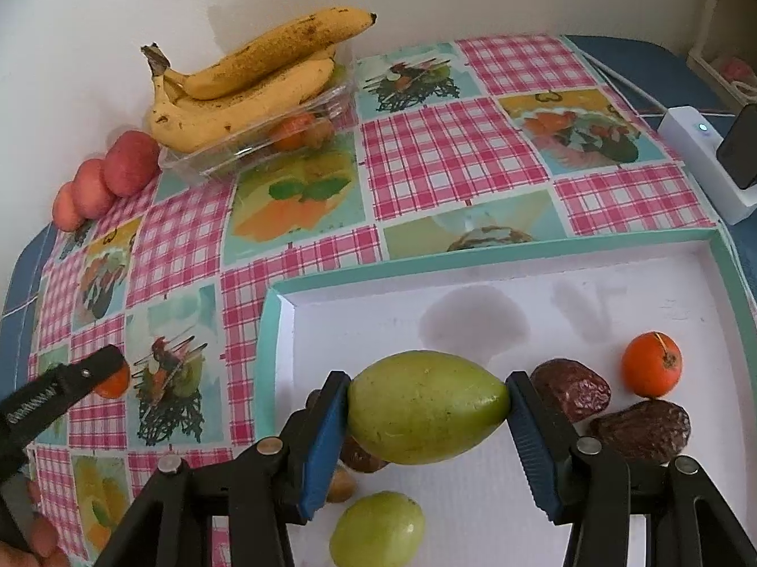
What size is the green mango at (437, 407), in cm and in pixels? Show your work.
True span: about 5.0 cm
Opposite edges: (348, 407), (509, 407)
Apparent span = 509 - 348 = 161 px
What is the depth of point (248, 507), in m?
0.053
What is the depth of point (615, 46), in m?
0.316
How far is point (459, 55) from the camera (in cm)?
30.8
